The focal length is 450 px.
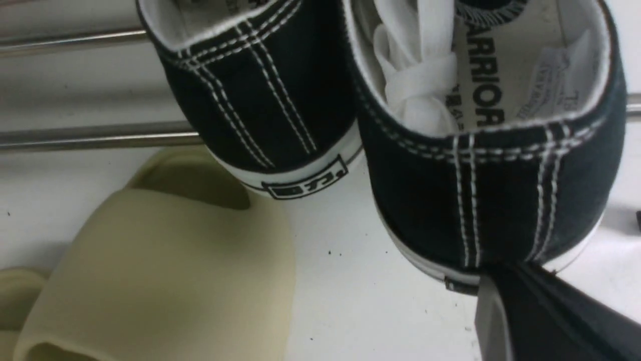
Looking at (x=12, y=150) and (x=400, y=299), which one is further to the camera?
(x=12, y=150)

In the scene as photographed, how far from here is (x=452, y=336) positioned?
23.3 centimetres

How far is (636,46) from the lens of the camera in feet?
0.851

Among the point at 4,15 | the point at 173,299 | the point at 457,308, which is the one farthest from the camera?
the point at 4,15

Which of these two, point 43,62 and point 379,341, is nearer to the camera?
point 379,341

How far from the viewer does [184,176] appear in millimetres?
262

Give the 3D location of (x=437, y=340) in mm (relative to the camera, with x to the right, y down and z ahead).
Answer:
(60, 80, 234)

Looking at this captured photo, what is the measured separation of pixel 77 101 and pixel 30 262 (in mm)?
117

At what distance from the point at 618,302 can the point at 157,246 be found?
0.223 metres

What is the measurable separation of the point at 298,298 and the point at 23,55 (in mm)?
299

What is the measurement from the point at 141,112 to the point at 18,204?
4.37 inches

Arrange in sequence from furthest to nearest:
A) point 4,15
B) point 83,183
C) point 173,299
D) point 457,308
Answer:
point 4,15
point 83,183
point 457,308
point 173,299

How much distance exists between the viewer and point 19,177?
32.9 centimetres

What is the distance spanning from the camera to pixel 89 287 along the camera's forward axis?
195 millimetres

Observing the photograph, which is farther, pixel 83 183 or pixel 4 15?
pixel 4 15

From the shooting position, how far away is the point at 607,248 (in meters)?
0.231

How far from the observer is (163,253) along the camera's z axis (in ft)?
0.683

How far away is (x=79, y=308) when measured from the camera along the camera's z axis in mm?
190

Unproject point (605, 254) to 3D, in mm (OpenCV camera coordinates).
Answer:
(144, 36, 230)

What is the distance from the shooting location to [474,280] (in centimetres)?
12.4

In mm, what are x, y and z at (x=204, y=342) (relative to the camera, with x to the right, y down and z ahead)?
(-49, 67, 194)

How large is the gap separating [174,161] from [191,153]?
1.1 centimetres

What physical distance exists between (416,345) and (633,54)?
0.204 metres
